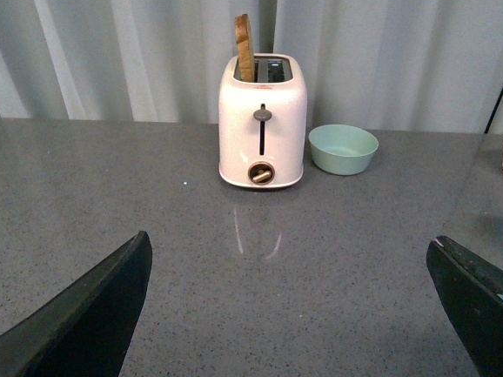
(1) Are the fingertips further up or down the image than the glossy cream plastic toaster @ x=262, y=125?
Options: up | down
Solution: down
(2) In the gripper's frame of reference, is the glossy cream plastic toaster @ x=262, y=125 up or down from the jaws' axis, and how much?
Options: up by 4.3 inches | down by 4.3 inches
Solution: down by 4.3 inches
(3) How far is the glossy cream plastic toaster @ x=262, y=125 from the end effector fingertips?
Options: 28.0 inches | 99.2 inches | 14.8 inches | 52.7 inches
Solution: 14.8 inches
